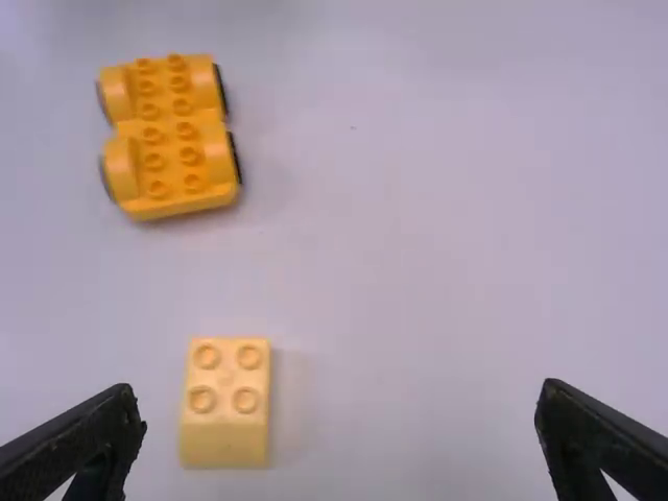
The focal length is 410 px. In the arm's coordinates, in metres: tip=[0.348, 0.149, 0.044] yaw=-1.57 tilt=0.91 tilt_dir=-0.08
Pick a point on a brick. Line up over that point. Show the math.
Brick: at (225, 408)
Where the gripper would land: (320, 427)
Error right in the image: about -0.036 m
Error up in the image: about 0.005 m
Image right, in the arm's axes = (cos(yaw), sin(yaw)) = (cos(-1.57), sin(-1.57)) = (0.001, -1.000)
Image up, in the arm's axes = (-sin(yaw), cos(yaw)) = (1.000, 0.001)
Move = error right * image right + error up * image up = -0.036 * (0.001, -1.000) + 0.005 * (1.000, 0.001) = (0.005, 0.036) m
New position = tip + move = (0.348, 0.149) + (0.005, 0.036) = (0.353, 0.185) m
Length of the move = sqrt(0.005^2 + 0.036^2) = 0.036 m
Lined up to begin with (within 0.02 m)? 0.036 >= 0.02, so no
